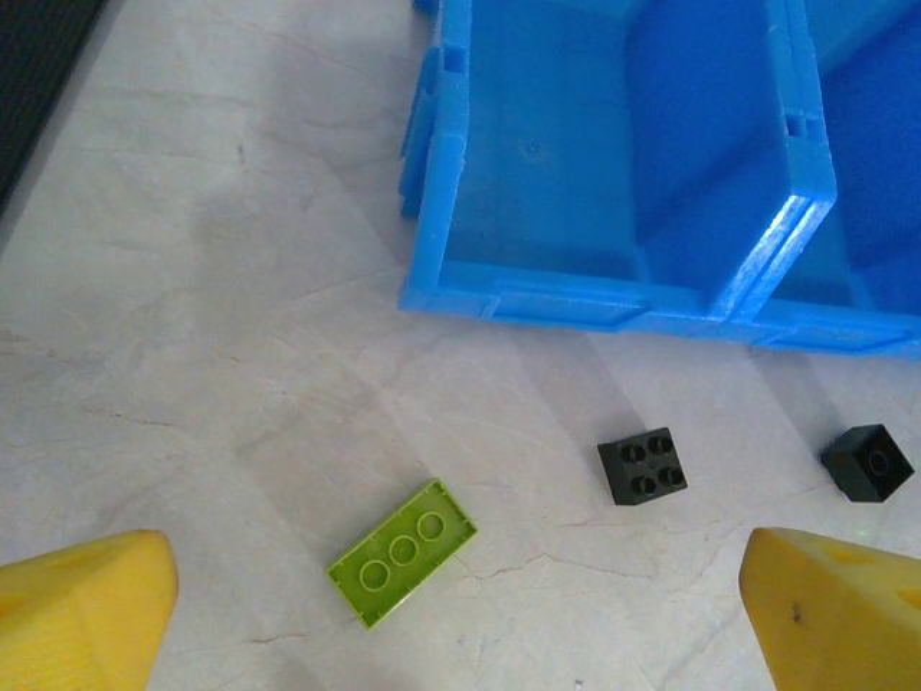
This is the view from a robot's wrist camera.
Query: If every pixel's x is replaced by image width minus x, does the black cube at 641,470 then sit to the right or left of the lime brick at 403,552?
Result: Left.
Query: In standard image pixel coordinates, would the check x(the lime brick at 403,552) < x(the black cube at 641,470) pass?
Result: Yes.
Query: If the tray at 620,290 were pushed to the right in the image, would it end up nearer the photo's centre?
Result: No.
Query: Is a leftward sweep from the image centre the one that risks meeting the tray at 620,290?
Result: No.
